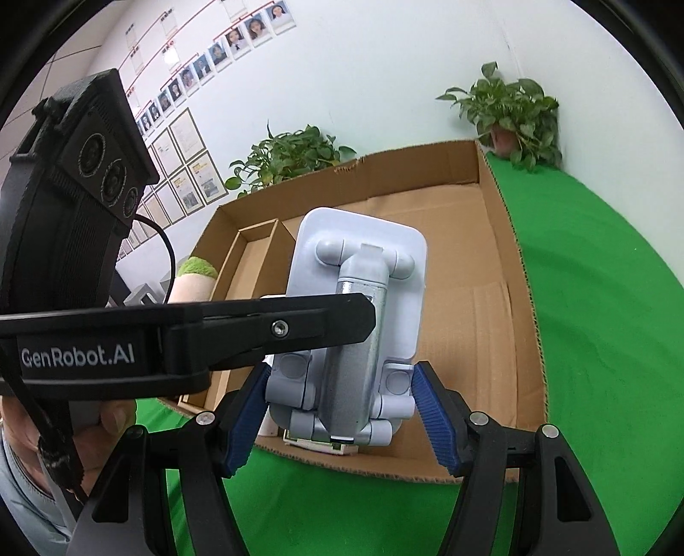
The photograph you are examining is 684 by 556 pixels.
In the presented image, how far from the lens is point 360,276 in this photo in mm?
110

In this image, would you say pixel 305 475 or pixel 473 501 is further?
pixel 305 475

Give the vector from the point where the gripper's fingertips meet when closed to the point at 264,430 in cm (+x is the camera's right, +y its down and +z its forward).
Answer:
(-8.0, 9.8, 10.2)

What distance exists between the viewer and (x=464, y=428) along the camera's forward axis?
0.228 feet

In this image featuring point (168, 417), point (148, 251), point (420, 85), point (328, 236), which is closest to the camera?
point (328, 236)

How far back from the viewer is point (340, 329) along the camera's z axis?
98 mm

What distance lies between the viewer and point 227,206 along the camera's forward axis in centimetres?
43.8

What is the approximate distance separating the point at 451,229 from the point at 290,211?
0.865 ft

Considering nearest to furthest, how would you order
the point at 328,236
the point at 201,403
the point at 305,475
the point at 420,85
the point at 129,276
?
the point at 328,236, the point at 305,475, the point at 201,403, the point at 420,85, the point at 129,276

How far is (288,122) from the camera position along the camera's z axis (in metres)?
1.04

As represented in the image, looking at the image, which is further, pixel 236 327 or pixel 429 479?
pixel 429 479

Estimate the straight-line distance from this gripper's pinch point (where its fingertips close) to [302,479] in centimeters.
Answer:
16.6

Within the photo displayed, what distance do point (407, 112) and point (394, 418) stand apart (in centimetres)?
114.6

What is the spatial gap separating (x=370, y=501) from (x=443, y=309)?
19.4 centimetres

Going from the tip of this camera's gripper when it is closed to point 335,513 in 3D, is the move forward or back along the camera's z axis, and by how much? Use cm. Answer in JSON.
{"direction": "forward", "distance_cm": 4.4}

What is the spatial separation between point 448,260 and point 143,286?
3.29 m

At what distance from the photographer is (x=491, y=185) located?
9.24 inches

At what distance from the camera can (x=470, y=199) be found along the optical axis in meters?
0.30

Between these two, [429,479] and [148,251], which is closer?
[429,479]

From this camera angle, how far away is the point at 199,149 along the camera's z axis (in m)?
1.24

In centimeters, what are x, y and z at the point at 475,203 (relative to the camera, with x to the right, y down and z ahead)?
(16.9, -11.9, 29.3)

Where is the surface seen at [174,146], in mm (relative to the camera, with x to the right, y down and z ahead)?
(-1113, -985, 1254)

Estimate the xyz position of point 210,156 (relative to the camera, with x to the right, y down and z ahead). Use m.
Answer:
(-0.795, -0.832, 1.263)

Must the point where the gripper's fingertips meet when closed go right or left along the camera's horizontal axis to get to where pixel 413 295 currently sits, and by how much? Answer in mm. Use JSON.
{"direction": "right", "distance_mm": 31}

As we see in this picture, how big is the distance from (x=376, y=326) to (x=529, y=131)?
33.63 inches

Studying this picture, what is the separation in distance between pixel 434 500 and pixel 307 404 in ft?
0.53

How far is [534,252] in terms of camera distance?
0.33 metres
